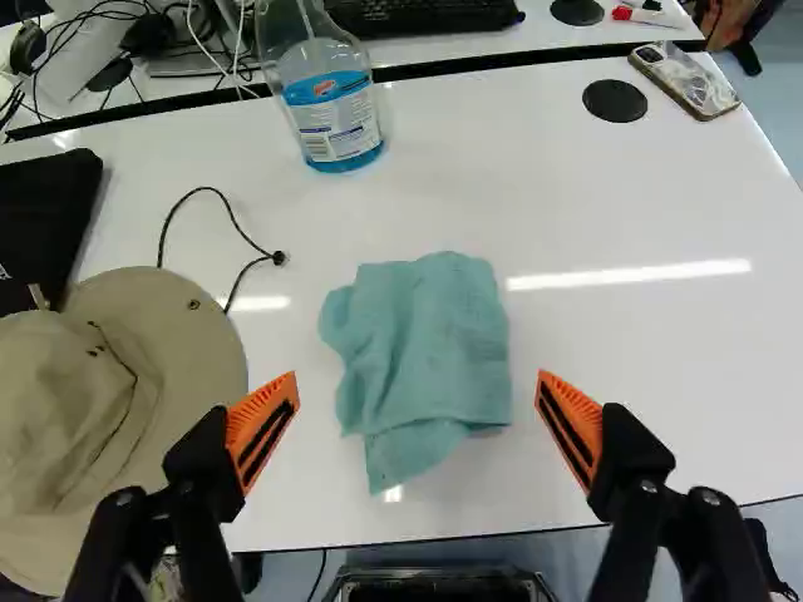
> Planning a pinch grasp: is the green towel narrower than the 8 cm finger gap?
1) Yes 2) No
2)
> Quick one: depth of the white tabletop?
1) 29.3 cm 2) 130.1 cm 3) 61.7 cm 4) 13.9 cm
1)
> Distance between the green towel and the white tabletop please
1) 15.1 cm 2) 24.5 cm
2)
